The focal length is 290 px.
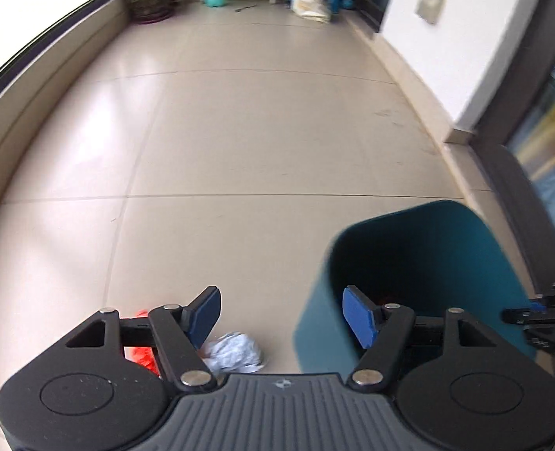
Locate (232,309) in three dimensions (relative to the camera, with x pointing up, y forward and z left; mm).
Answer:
(-136, 457, 73)

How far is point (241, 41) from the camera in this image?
1.061m

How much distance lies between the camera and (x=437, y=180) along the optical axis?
70.0cm

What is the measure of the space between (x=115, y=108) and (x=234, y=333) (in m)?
0.736

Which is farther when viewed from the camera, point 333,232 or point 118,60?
point 118,60

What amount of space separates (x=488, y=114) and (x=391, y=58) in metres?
0.532

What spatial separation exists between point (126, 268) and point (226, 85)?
641 mm

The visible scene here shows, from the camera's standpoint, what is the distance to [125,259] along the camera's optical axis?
19.01 inches

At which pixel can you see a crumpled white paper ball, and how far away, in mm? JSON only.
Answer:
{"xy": [234, 354], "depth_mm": 404}

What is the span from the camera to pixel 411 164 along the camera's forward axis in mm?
721

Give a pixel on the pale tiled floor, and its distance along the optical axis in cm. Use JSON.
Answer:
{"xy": [245, 137], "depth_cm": 69.9}

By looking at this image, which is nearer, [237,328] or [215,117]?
[237,328]

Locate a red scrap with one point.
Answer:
(142, 353)

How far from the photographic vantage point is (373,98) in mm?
888

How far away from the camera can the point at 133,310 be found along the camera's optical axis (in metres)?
0.433

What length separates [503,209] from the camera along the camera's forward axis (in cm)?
61.2

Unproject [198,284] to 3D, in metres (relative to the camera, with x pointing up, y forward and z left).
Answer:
(-0.099, 0.477, 0.133)

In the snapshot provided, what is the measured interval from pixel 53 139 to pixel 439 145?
45.78 inches

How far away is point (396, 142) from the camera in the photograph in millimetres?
766

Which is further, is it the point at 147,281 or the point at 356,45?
the point at 356,45
